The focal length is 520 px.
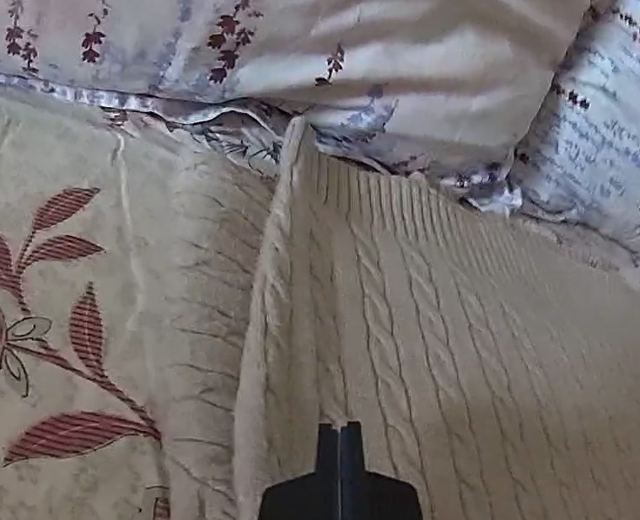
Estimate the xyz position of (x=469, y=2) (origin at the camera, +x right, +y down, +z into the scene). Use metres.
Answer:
(0.080, -0.144, 0.252)

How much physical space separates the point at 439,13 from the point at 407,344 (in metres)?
0.175

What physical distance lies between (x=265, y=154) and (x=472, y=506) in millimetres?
203

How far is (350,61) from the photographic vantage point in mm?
254

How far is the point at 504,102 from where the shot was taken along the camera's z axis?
0.302 m

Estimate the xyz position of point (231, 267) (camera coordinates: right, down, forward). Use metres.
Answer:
(-0.034, 0.003, 0.195)

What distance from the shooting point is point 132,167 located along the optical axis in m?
0.227

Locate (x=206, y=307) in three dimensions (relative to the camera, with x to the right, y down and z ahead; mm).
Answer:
(-40, 16, 178)

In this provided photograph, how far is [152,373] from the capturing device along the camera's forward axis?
0.540 feet

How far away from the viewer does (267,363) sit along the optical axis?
17.4 centimetres

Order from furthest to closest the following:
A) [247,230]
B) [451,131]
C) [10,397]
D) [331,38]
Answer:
[451,131]
[331,38]
[247,230]
[10,397]

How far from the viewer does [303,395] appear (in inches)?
6.85

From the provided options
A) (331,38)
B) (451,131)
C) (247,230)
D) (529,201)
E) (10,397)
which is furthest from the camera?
(529,201)

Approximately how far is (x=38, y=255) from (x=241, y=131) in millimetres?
144

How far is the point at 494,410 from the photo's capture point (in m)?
0.211

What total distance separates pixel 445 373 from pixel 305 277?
7.3cm

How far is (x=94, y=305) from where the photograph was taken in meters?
0.172

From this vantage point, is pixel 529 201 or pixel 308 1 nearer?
pixel 308 1

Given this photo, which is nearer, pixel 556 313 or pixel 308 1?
pixel 308 1

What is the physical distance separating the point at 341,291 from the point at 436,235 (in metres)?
0.090

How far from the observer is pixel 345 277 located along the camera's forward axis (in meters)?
0.227

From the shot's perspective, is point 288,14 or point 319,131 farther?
point 319,131

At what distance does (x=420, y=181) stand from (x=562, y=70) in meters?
0.174
